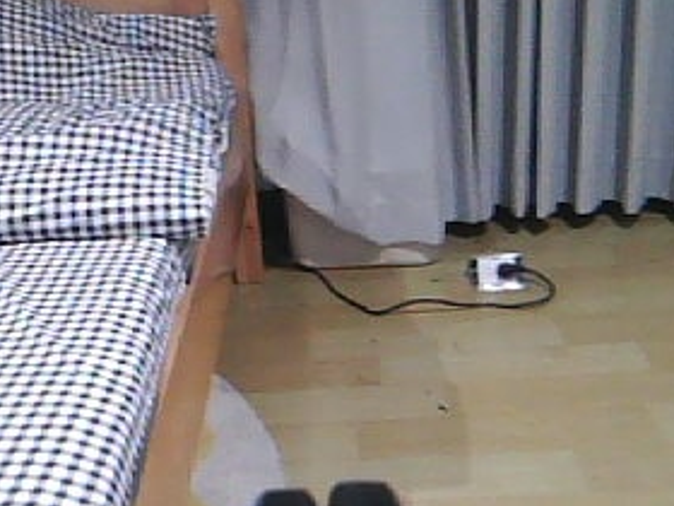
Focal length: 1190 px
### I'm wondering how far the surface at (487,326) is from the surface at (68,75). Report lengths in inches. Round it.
36

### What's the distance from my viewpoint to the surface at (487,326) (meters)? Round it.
2.34

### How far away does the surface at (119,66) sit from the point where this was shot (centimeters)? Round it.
219

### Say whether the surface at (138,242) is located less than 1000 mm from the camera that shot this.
no

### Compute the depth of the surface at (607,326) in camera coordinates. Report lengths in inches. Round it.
91

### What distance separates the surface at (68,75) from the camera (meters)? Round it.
2.16

